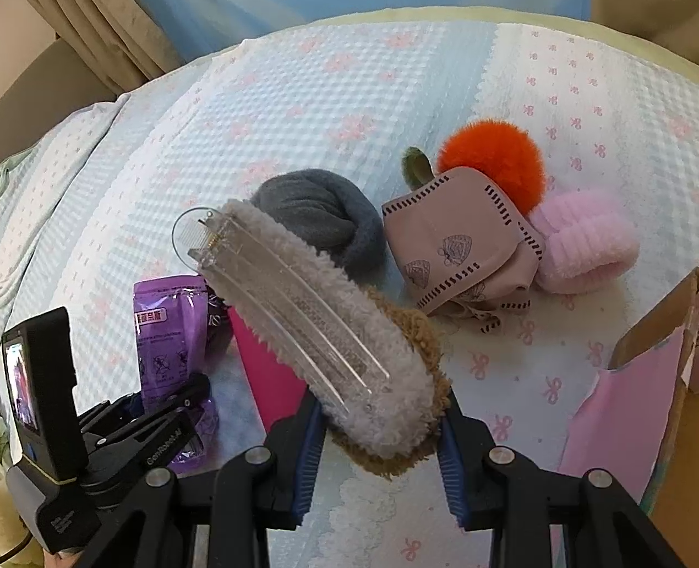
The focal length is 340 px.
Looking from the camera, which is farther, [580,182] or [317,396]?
[580,182]

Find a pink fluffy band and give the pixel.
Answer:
(585, 244)

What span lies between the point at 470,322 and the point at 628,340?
0.316 feet

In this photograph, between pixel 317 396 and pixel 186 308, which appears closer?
pixel 317 396

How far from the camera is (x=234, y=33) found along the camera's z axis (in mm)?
752

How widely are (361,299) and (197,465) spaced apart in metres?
0.21

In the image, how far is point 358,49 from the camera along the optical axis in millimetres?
381

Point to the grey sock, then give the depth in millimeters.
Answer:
[321, 222], 189 millimeters

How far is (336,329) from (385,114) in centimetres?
27.5

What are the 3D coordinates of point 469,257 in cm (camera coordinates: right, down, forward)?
(6.1, -1.4, 16.6)

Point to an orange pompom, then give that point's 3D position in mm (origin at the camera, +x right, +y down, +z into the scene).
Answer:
[491,156], at (80, -75, 174)

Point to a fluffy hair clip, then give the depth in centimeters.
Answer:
[332,316], 9.4 centimeters

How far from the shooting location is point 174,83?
2.005ft

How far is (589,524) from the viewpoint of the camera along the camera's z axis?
0.04 metres

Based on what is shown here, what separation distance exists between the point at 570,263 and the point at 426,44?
0.35 m

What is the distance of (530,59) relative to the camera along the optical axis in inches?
11.05

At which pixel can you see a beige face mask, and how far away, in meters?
[458, 244], 0.171 meters

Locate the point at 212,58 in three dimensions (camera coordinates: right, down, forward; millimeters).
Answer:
(-317, -509, 592)

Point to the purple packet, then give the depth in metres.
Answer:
(167, 327), 0.217 metres

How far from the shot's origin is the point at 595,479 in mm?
53

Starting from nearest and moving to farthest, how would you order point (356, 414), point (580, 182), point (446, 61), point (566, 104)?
point (356, 414), point (580, 182), point (566, 104), point (446, 61)

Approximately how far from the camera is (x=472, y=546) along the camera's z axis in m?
0.14

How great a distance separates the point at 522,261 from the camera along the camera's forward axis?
152 mm
